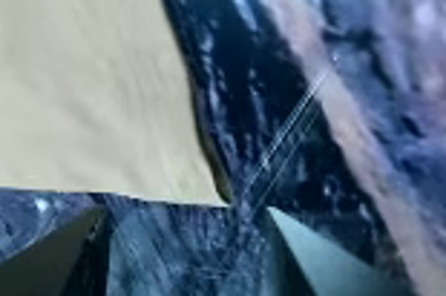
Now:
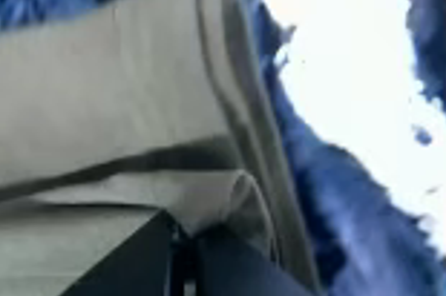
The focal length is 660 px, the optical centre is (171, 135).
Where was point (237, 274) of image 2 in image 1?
on the gripper
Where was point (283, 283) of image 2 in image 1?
on the gripper
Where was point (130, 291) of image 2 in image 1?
on the gripper
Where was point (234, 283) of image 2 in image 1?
on the gripper
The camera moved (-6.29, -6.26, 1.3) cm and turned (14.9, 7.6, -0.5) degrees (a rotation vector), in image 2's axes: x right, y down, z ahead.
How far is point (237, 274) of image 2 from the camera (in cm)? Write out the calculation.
Same point in image 1: it moves with the camera, so can't triangulate
Estimated depth ≈ 14.8 cm
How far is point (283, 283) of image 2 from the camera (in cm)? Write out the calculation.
Same point in image 1: it moves with the camera, so can't triangulate
Estimated depth ≈ 14.4 cm
